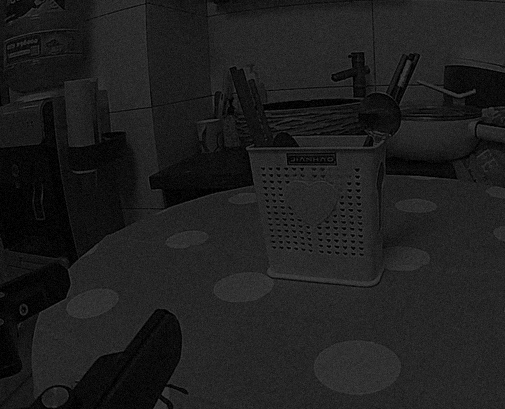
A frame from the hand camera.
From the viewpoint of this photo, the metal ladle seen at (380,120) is 388 millimeters away.
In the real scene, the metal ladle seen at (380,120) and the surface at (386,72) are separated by 993 millimeters, point to point.
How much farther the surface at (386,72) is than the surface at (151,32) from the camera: 183 millimeters.
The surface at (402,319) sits 358 millimeters from the camera.
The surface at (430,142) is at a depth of 866 millimeters.
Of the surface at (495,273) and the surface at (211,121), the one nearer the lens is the surface at (495,273).
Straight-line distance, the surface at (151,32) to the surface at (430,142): 821 millimeters.
